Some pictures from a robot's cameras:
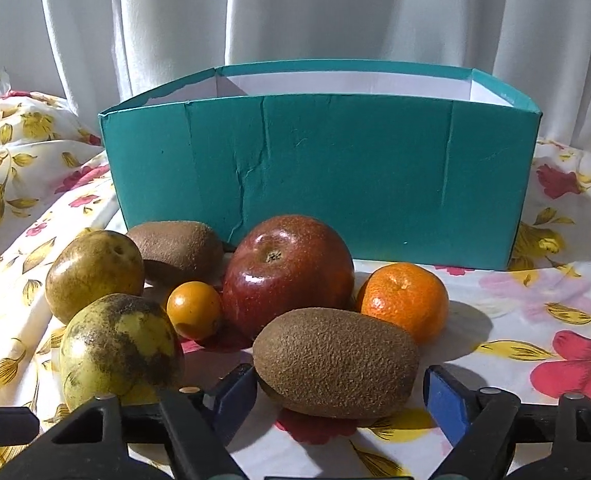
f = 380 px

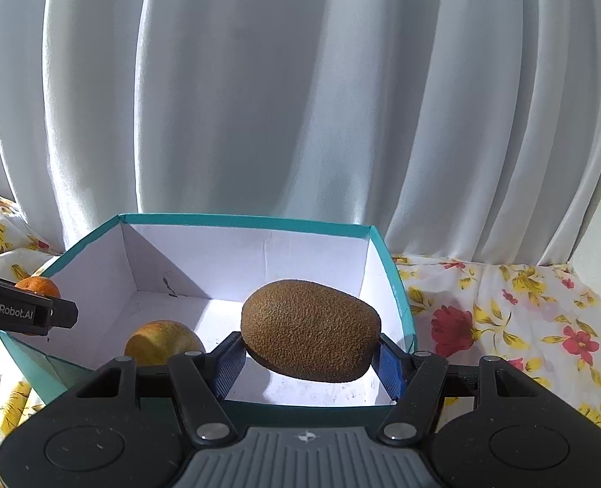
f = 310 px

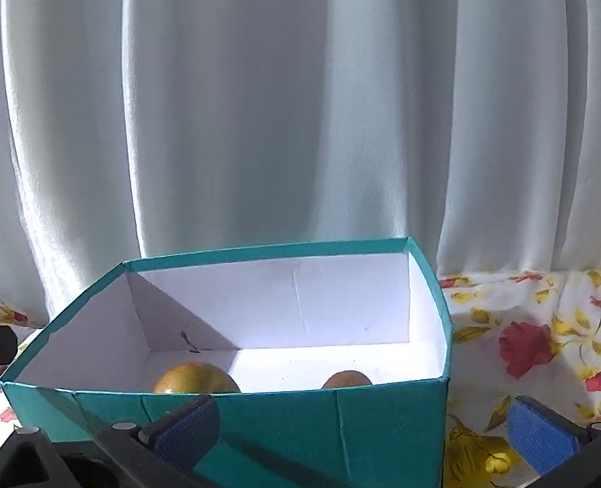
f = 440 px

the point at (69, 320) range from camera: 33.6 cm.
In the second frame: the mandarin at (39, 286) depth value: 14.9 cm.
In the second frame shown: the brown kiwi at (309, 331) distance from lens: 11.8 cm.
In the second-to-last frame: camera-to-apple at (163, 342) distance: 21.6 cm.
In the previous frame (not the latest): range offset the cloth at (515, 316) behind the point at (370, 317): 21.2 cm.
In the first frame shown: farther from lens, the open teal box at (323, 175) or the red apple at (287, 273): The open teal box.
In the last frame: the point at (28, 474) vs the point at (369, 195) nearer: The point at (28, 474).
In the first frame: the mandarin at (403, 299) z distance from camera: 17.0 cm.
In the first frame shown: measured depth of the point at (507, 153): 19.0 cm.
